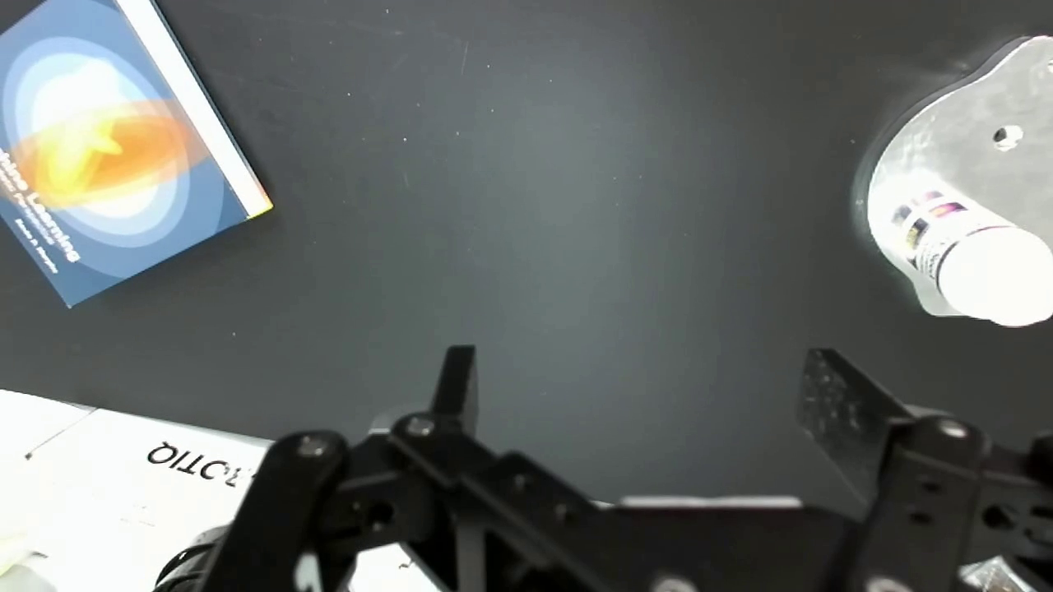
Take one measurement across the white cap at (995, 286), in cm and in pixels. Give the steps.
True size ≈ 5.5 cm
Edge pixels: (995, 228), (995, 322)
Size in the image = 322 - 228 = 94 px
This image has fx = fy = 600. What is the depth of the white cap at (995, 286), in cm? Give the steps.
Distance = focal length × true size / size in the image = 600 × 5.5 / 94 = 35.1 cm
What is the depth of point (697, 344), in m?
0.51
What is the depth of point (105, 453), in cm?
64.8
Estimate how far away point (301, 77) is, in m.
0.49
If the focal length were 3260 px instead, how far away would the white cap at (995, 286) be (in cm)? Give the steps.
Distance = focal length × true size / size in the image = 3260 × 5.5 / 94 = 190.7 cm
